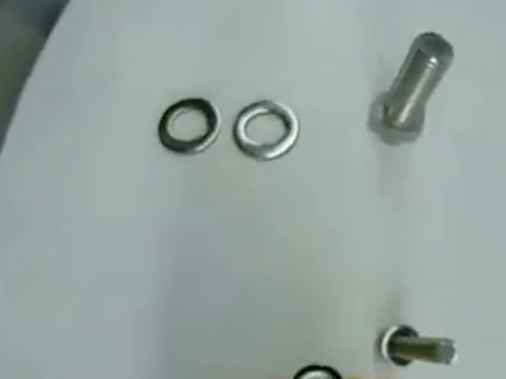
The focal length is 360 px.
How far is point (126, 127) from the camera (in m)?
0.189
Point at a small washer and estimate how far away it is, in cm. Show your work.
Position in the image: (256, 150)
Opposite edges: (235, 124), (297, 136)
Span in the image = sqrt((297 - 235)^2 + (136 - 124)^2) = 63 px
Actual span ≈ 3.5 cm
Depth = focal length * actual span / span in the image = 360 * 3.5 / 63 = 20.0 cm
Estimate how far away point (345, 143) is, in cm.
19.2
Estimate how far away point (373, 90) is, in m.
0.204
